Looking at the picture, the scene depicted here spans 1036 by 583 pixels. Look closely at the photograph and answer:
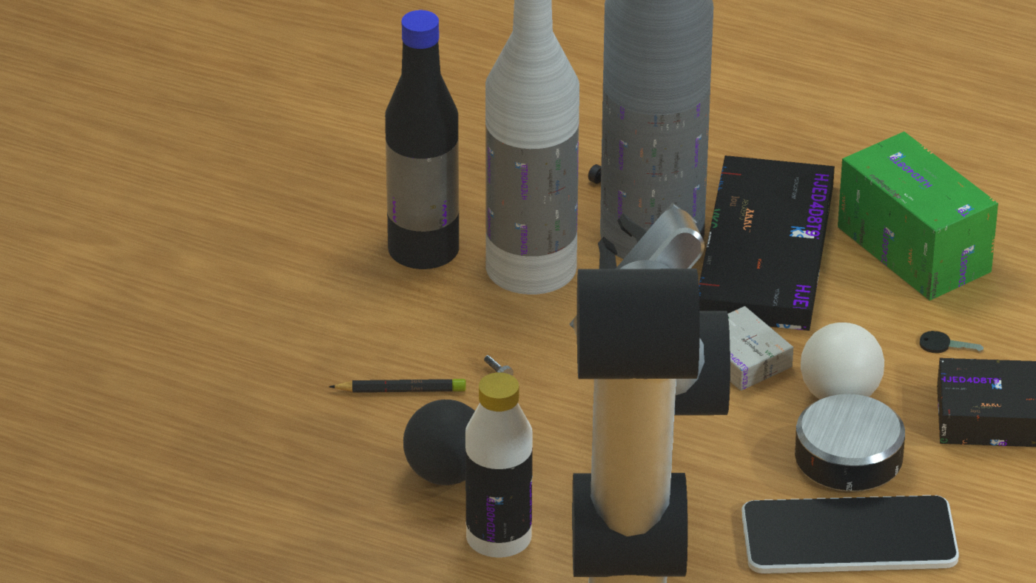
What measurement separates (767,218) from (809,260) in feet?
0.21

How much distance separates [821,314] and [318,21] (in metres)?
0.60

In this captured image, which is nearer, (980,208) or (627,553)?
(627,553)

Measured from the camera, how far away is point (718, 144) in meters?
3.46

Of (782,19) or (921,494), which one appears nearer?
(921,494)

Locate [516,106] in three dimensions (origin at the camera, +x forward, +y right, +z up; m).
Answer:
(3.184, -0.001, 0.148)

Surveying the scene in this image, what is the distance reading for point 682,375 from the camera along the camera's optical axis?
8.891 feet

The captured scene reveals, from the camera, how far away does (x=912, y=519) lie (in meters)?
3.07

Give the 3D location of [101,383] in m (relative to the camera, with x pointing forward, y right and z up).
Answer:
(3.209, -0.335, -0.074)

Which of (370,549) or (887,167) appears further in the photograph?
(887,167)

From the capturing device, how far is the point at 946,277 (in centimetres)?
329.1

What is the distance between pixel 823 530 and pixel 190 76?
2.632 ft

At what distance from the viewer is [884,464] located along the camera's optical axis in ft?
10.16

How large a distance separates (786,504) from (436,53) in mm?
469

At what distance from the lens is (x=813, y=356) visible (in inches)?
124.27

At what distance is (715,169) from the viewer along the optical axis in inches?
135.25

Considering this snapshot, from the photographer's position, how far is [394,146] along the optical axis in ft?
10.69

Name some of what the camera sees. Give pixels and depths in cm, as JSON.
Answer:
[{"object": "ball", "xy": [438, 441], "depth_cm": 307.0}]
